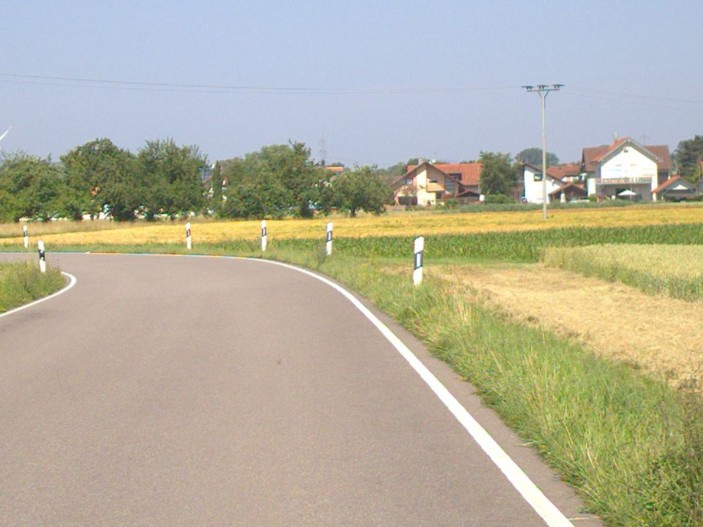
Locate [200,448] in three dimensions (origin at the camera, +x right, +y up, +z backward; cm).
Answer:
(-94, -114, -1539)

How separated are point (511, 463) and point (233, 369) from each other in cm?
831

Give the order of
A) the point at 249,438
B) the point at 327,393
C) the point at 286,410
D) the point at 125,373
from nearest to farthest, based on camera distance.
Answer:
the point at 249,438 → the point at 286,410 → the point at 327,393 → the point at 125,373

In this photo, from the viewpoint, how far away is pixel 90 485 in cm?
1340

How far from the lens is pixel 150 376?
21639 mm

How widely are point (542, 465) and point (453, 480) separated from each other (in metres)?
0.87

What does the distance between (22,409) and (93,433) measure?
8.36 ft

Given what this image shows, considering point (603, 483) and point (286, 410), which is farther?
point (286, 410)

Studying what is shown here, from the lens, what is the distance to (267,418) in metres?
17.5

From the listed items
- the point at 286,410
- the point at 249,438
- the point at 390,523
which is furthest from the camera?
the point at 286,410

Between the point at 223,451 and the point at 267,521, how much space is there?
3.34m

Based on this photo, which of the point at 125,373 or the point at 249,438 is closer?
the point at 249,438

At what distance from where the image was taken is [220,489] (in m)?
13.1

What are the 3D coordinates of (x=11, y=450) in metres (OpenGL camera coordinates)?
(-2.13, -1.16, -15.49)

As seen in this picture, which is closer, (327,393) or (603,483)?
(603,483)

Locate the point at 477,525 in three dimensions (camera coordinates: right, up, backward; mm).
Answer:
(598, -1231, -11739)

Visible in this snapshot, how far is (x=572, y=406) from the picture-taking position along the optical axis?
51.3ft

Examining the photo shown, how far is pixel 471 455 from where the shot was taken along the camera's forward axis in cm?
1497

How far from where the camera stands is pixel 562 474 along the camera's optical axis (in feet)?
46.1

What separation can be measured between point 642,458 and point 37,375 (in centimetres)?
1077

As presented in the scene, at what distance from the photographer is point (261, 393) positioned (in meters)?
19.7

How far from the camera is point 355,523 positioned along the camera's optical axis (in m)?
11.8

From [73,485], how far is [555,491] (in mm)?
2601
